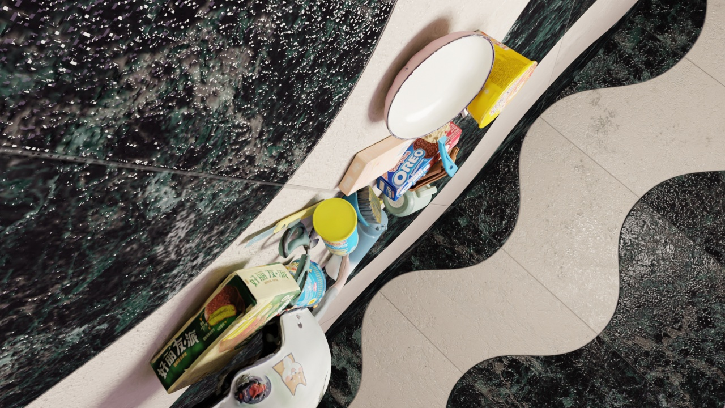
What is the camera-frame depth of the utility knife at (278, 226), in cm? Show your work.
Edge pixels: (245, 244), (315, 209)
Physical span parallel to the image plane ≈ 12.3 cm
Span in pixels = √((315 − 245)² + (244 − 209)²) = 78 px
Focal length ≈ 520 px
Depth = focal length × physical span / span in pixels = 520 × 12.3 / 78 = 82.0 cm
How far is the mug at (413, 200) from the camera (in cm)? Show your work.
Edge pixels: (384, 204), (436, 190)
Physical span parallel to the image plane ≈ 12.8 cm
Span in pixels = √((436 − 384)² + (204 − 190)²) = 54 px
Depth = focal length × physical span / span in pixels = 520 × 12.8 / 54 = 123.3 cm
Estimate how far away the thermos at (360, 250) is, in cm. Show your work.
Edge pixels: (384, 210), (330, 278)
Physical span parallel to the image plane ≈ 20.3 cm
Span in pixels = √((384 − 330)² + (278 − 210)²) = 87 px
Depth = focal length × physical span / span in pixels = 520 × 20.3 / 87 = 121.3 cm
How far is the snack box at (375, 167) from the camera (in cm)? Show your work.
Edge pixels: (339, 189), (414, 139)
Physical span parallel to the image plane ≈ 16.0 cm
Span in pixels = √((414 − 339)² + (189 − 139)²) = 90 px
Depth = focal length × physical span / span in pixels = 520 × 16.0 / 90 = 92.4 cm
